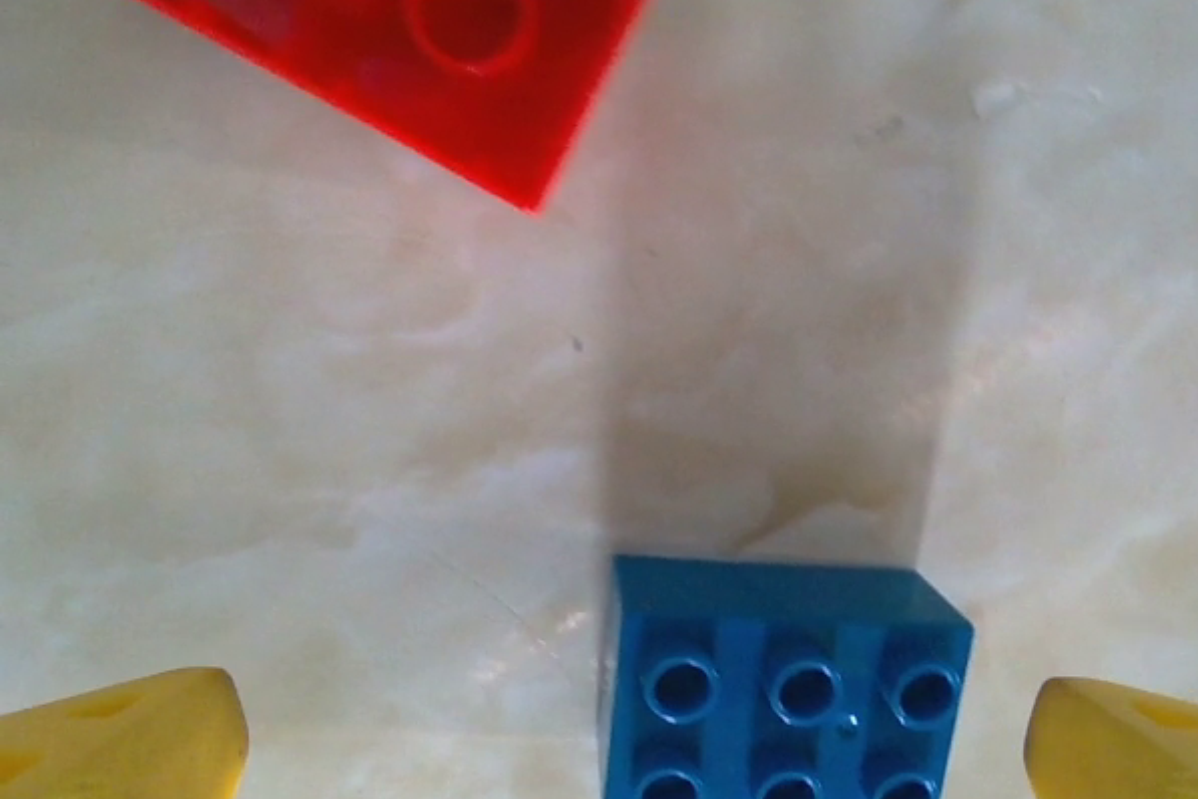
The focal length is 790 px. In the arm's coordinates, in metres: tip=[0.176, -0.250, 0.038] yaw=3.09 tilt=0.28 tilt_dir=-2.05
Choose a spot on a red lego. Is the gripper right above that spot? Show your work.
Red lego: at (402, 39)
Going straight down, the gripper lands at: (627, 677)
Offset right in the picture ~ -0.024 m
Offset up in the picture ~ 0.076 m
Picture right, in the arm's axes = (cos(yaw), sin(yaw)) = (cos(3.09), sin(3.09)) = (-0.999, 0.052)
Picture up, in the arm's axes = (-sin(yaw), cos(yaw)) = (-0.052, -0.999)
Move = offset right * picture right + offset up * picture up = -0.024 * (-0.999, 0.052) + 0.076 * (-0.052, -0.999) = (0.020, -0.077) m
Goal = tip + move = (0.176, -0.250) + (0.020, -0.077) = (0.196, -0.327) m
Distance to move = sqrt(0.020**2 + (-0.077)**2) = 0.080 m
Lined up (within 0.02 m)? 0.080 >= 0.02, so no
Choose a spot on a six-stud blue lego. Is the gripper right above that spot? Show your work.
Six-stud blue lego: at (783, 711)
Going straight down, the gripper lands at: (627, 677)
Offset right in the picture ~ 0.019 m
Offset up in the picture ~ -0.003 m
Picture right, in the arm's axes = (cos(yaw), sin(yaw)) = (cos(3.09), sin(3.09)) = (-0.999, 0.052)
Picture up, in the arm's axes = (-sin(yaw), cos(yaw)) = (-0.052, -0.999)
Move = offset right * picture right + offset up * picture up = 0.019 * (-0.999, 0.052) + (-0.003) * (-0.052, -0.999) = (-0.019, 0.004) m
Goal = tip + move = (0.176, -0.250) + (-0.019, 0.004) = (0.157, -0.246) m
Distance to move = sqrt((-0.019)**2 + 0.004**2) = 0.019 m
Lined up (within 0.02 m)? 0.019 < 0.02, so yes
